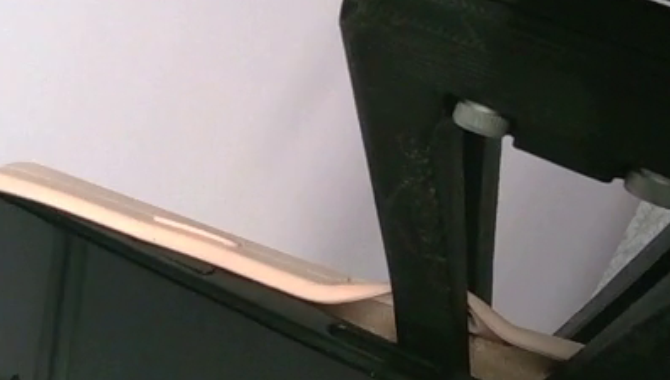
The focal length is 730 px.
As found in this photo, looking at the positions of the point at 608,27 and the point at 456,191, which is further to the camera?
the point at 456,191

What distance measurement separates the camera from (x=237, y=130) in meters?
0.434

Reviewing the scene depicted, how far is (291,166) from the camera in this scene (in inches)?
17.69

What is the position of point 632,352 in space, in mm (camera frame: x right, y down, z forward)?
(37, 20, 91)

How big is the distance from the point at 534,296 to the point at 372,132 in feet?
1.547

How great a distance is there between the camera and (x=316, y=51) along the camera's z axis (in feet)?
1.466

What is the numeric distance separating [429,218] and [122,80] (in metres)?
0.343

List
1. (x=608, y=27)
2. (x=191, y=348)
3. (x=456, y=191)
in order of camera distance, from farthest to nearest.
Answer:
(x=191, y=348)
(x=456, y=191)
(x=608, y=27)

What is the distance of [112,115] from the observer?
0.406 metres

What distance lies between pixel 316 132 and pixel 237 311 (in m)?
0.342

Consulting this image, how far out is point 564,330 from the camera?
12.2cm

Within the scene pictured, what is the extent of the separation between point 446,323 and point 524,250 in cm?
43.8

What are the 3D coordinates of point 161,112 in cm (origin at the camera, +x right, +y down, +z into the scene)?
(-9.8, -4.4, 41.6)

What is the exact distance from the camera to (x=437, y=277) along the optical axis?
99mm

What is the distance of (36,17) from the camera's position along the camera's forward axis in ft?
1.263

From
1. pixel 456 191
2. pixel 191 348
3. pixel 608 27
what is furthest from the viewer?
pixel 191 348

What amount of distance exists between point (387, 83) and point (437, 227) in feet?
0.069

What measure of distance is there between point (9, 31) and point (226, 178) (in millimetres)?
141

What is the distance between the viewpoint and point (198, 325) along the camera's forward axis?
0.397ft

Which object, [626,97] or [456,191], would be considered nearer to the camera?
[626,97]

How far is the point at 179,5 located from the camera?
1.353 ft

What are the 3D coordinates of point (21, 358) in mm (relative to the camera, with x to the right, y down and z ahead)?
(-62, 33, 147)

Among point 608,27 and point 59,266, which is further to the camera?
point 59,266
